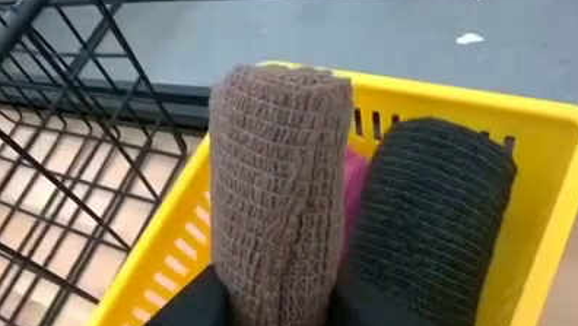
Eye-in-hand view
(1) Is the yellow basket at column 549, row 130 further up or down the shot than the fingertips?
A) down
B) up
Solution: B
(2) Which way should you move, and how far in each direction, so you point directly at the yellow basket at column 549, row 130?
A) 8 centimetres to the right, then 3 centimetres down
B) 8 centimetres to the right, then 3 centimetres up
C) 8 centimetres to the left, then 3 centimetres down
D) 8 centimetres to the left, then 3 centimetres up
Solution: B
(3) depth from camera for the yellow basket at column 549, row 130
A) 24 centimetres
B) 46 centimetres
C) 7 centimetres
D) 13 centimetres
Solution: D
